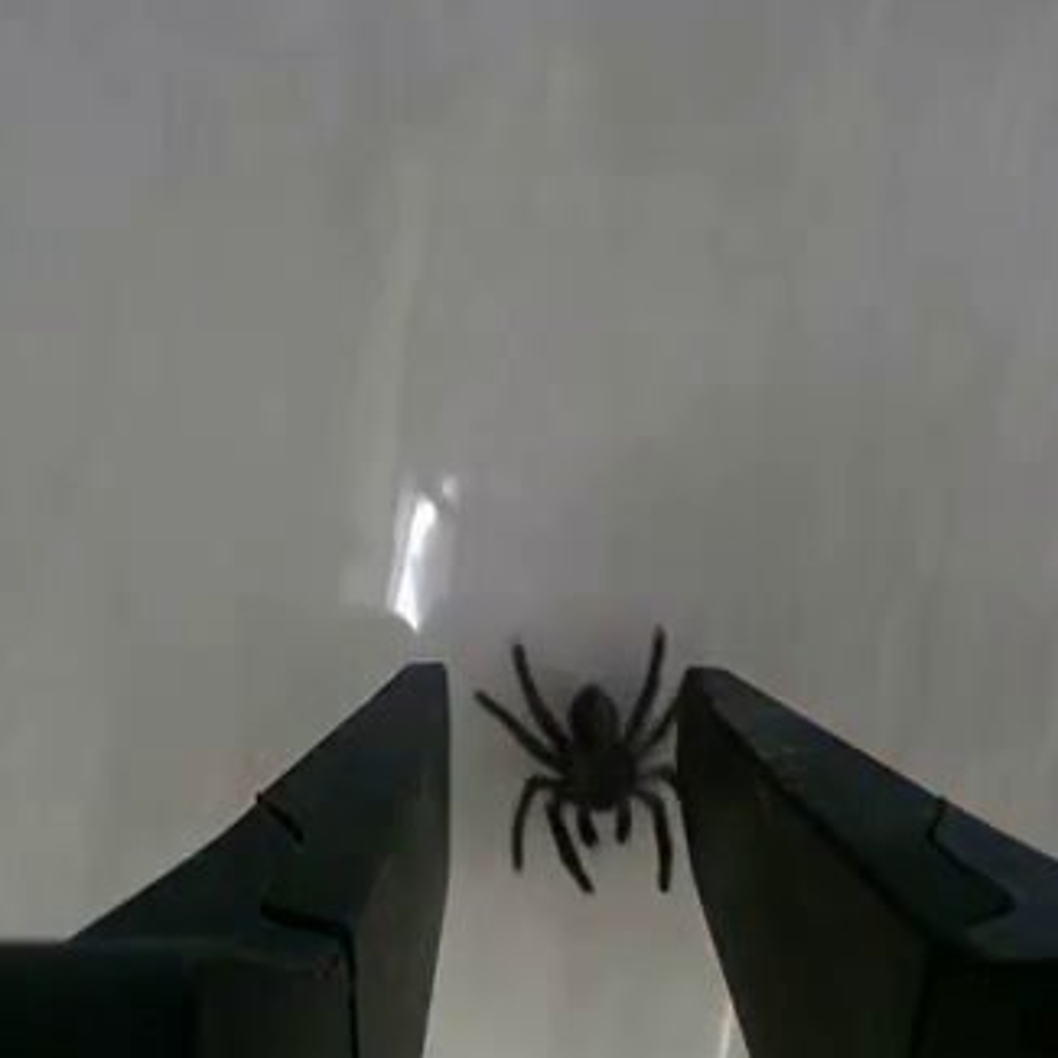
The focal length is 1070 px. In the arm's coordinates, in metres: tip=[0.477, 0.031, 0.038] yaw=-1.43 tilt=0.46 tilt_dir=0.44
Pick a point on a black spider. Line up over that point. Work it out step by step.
Black spider: at (594, 750)
Where the gripper would land: (599, 710)
Gap right in the picture: about -0.001 m
Gap up in the picture: about -0.005 m
Picture right, in the arm's axes = (cos(yaw), sin(yaw)) = (cos(-1.43), sin(-1.43)) = (0.140, -0.990)
Picture up, in the arm's axes = (-sin(yaw), cos(yaw)) = (0.990, 0.140)
Move = gap right * picture right + gap up * picture up = -0.001 * (0.140, -0.990) + (-0.005) * (0.990, 0.140) = (-0.005, 0.000) m
New position = tip + move = (0.477, 0.031) + (-0.005, 0.000) = (0.472, 0.031) m
Length of the move = sqrt((-0.005)^2 + 0.000^2) = 0.005 m
Lined up already (within 0.02 m)? 0.005 < 0.02, so yes
